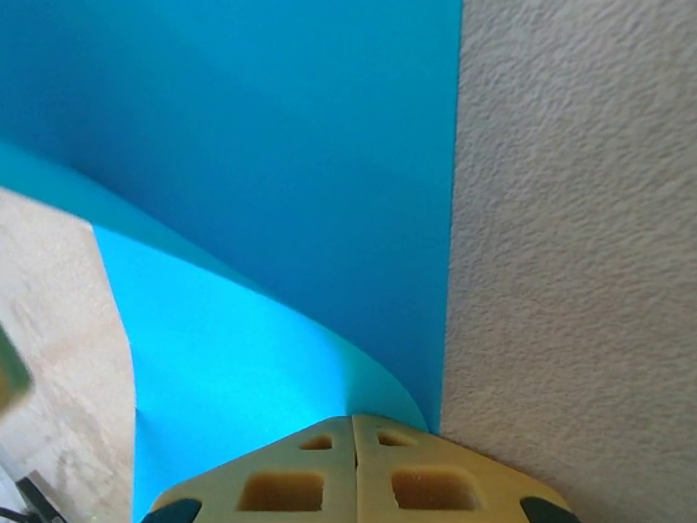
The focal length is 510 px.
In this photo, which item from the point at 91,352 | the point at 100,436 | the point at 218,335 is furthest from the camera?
the point at 100,436

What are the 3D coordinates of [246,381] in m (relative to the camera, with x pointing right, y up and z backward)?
(-0.022, -0.026, -0.112)

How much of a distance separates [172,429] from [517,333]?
0.401ft

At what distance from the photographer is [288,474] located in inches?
2.85

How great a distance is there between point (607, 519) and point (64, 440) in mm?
299

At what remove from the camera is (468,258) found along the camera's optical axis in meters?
0.062

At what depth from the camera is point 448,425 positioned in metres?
0.077

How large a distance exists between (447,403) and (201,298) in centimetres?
5.8

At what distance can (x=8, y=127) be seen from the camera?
0.119 metres

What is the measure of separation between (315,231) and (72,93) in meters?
0.066

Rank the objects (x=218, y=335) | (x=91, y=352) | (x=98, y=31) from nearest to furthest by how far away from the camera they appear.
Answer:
(x=98, y=31)
(x=218, y=335)
(x=91, y=352)

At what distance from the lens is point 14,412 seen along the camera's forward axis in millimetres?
366

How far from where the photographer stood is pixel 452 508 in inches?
2.85

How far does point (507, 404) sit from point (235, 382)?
67 millimetres

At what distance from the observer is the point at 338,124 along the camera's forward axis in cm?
6.4

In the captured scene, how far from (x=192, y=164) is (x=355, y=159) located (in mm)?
37

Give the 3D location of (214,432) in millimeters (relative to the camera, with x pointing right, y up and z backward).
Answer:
(-35, -45, -135)

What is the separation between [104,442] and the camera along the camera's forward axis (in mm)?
226

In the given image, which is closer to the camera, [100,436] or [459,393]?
[459,393]

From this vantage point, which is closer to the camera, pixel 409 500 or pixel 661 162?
pixel 661 162

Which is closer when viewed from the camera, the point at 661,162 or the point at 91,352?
the point at 661,162

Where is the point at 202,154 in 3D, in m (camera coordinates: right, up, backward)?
(-0.024, 0.018, -0.086)

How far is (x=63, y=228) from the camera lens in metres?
0.145
